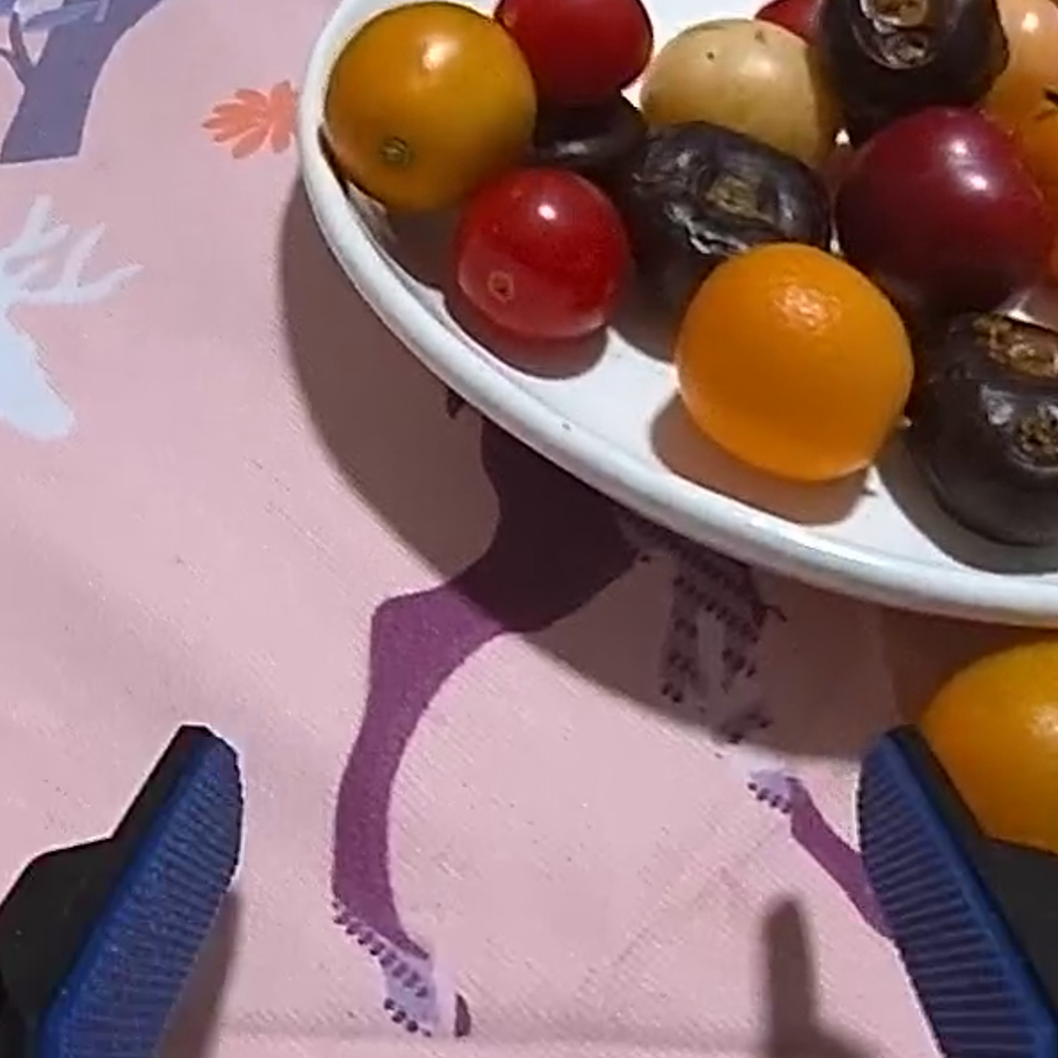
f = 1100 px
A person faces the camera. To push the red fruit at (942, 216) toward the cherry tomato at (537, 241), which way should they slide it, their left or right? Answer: right
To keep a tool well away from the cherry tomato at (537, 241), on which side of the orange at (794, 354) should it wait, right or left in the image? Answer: right
